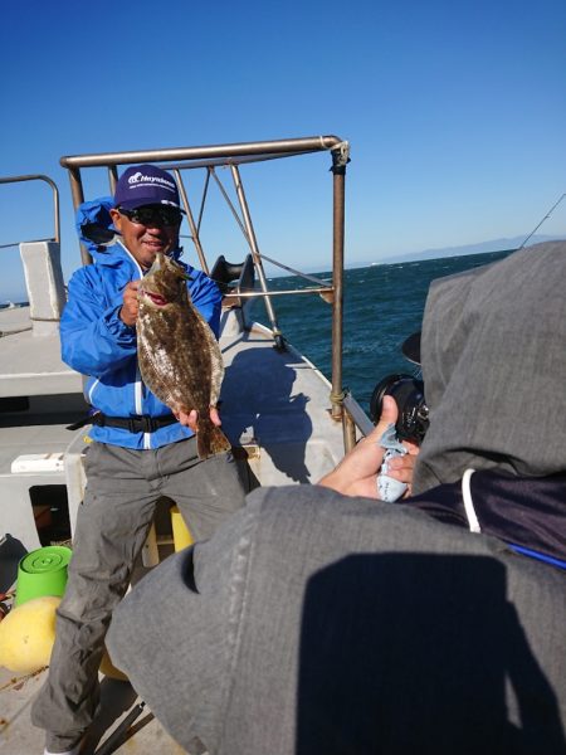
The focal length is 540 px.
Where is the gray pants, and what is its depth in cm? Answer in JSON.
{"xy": [115, 561], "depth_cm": 134.7}
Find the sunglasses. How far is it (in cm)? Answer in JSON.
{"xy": [154, 215], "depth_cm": 145.0}
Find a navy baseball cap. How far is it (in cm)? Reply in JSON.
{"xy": [146, 188], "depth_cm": 142.5}
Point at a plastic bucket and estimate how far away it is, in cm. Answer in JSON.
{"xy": [42, 573], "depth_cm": 165.3}
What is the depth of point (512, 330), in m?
0.626
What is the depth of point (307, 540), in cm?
58.9
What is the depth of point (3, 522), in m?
1.977
